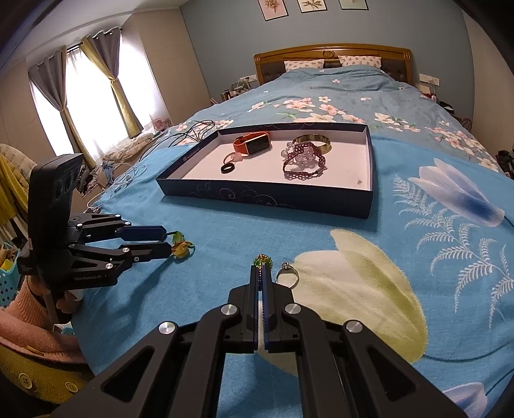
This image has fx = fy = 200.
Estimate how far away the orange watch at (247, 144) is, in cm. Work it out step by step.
Actual span ~ 6.1 cm
Opposite edges: (234, 149), (269, 138)
Span in the image = sqrt((269 - 234)**2 + (149 - 138)**2) = 37 px
Depth = focal length * actual span / span in the image = 200 * 6.1 / 37 = 33.0 cm
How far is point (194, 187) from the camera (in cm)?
24.8
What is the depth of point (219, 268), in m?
0.171
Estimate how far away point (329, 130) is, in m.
0.289
